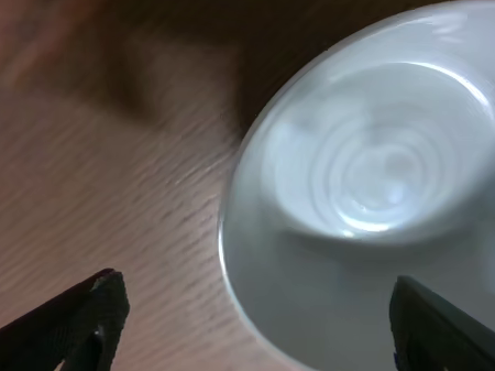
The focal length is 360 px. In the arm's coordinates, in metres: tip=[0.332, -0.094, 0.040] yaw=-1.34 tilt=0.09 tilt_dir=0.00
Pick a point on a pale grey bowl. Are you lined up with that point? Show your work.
Pale grey bowl: at (387, 184)
Where the gripper would land: (251, 257)
Error right in the image ≈ 0.053 m
Error up in the image ≈ 0.014 m
Image right, in the arm's axes = (cos(yaw), sin(yaw)) = (cos(-1.34), sin(-1.34)) = (0.229, -0.973)
Image up, in the arm's axes = (-sin(yaw), cos(yaw)) = (0.973, 0.229)
Move = error right × image right + error up × image up = 0.053 × (0.229, -0.973) + 0.014 × (0.973, 0.229) = (0.026, -0.048) m
Target = tip + move = (0.332, -0.094) + (0.026, -0.048) = (0.358, -0.142) m
Distance to move = √(0.026² + (-0.048)²) = 0.055 m
Lined up (within 0.02 m)? 0.055 ≥ 0.02, so no
